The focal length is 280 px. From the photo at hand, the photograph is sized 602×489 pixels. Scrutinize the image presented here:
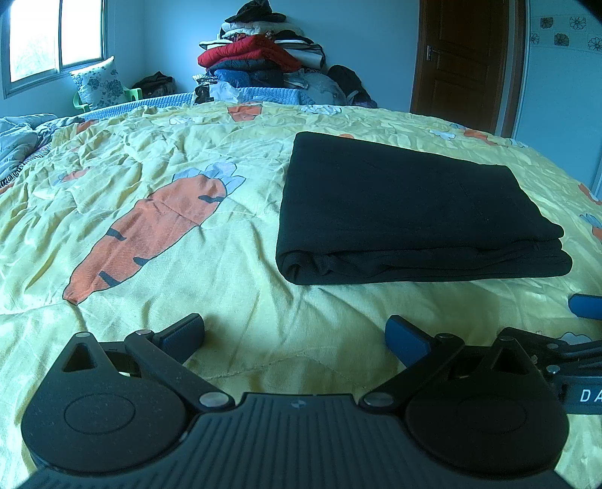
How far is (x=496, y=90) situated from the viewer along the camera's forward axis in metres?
1.751

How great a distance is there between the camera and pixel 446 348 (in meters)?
0.083

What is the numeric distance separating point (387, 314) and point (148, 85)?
111.43 inches

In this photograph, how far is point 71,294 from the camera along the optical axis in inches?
5.97

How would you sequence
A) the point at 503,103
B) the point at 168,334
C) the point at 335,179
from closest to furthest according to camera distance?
the point at 168,334
the point at 335,179
the point at 503,103

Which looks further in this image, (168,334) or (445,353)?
(168,334)

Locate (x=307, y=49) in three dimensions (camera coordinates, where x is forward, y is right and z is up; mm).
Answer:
(1710, 77, 1535)

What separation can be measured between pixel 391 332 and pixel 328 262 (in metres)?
0.058

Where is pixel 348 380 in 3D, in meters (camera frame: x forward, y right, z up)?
(0.121, 0.024, -0.060)

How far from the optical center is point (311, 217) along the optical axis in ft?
0.631

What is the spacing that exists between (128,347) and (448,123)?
31.83 inches

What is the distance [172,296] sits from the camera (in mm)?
161

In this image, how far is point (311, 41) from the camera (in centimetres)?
173.4

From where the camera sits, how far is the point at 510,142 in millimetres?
566

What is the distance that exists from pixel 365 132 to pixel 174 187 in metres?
0.331

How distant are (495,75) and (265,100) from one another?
231.7cm

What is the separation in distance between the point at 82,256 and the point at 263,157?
244mm

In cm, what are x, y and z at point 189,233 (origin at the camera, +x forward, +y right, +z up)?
(21.5, -8.7, 1.6)

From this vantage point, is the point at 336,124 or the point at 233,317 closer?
the point at 233,317

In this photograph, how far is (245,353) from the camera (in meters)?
0.132

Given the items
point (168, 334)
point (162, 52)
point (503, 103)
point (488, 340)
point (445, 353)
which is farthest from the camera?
point (162, 52)

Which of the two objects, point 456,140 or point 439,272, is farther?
point 456,140

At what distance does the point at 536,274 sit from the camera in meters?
0.171
